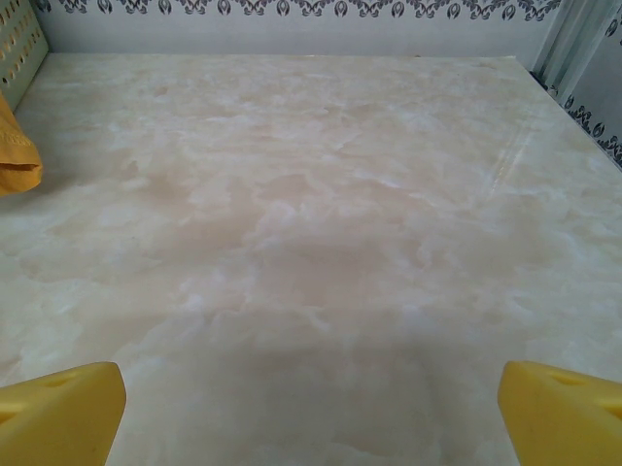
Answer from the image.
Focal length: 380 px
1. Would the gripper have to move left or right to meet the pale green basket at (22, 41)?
Left.
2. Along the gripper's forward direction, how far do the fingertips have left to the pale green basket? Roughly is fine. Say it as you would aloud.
Three hundred eleven millimetres.
